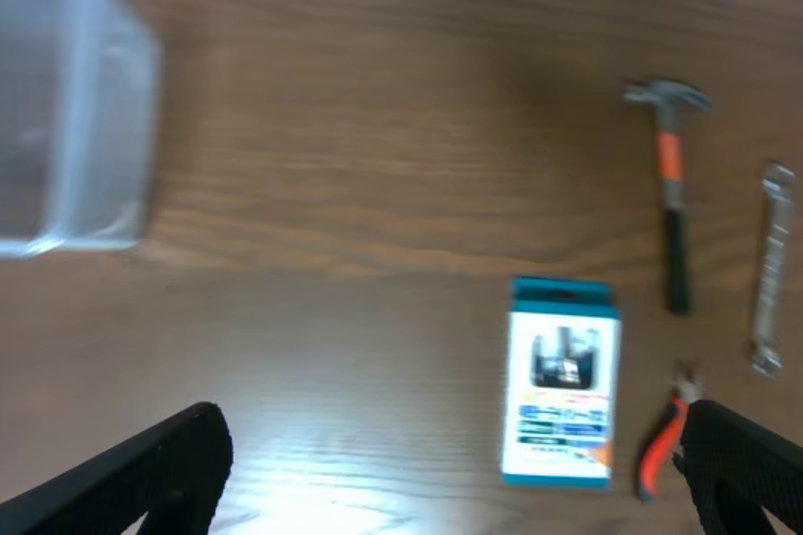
Which of these is closer to the viewer: the box seen at (564,314) or the container seen at (58,213)? Answer: The container
Hey, how wide's the box seen at (564,314), in cm? Answer: 7.8 cm
Quick question, how long is the box seen at (564,314), in cm? Answer: 14.9 cm
If I'm looking through this camera, how far away is the wrench, in cm? Answer: 38.5 cm
